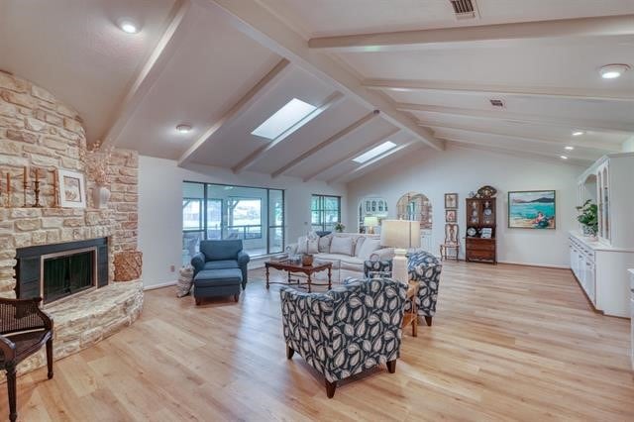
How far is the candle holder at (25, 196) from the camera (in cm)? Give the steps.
Endpoints: (25, 181), (24, 207)
Real size: about 27.9 cm
Size in the image = sqrt((25 - 24)^2 + (207 - 181)^2) = 26 px
Focal length: about 300 px
Distance from the camera = focal length * real size / size in the image = 300 * 27.9 / 26 = 321.9 cm
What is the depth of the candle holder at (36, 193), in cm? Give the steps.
Endpoints: (37, 180), (36, 207)
Real size: about 30.4 cm
Size in the image = sqrt((37 - 36)^2 + (207 - 180)^2) = 27 px
Distance from the camera = focal length * real size / size in the image = 300 * 30.4 / 27 = 337.8 cm
